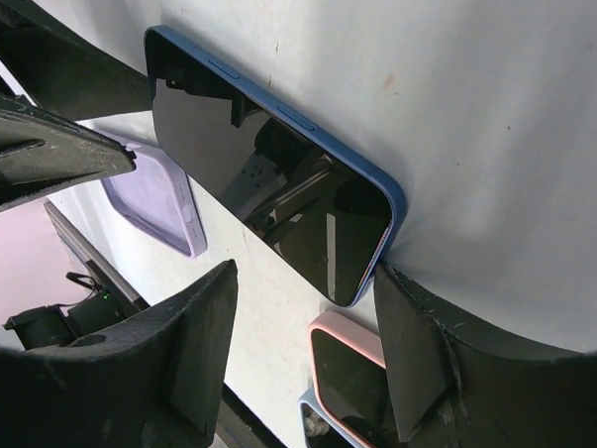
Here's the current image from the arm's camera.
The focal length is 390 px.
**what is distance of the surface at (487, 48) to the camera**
About 9.4 cm.

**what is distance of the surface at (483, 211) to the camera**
About 11.4 cm.

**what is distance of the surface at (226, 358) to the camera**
About 13.0 cm.

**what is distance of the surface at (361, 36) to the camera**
About 11.7 cm.

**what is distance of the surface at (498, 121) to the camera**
About 10.0 cm.

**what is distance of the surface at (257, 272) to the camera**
About 23.5 cm.

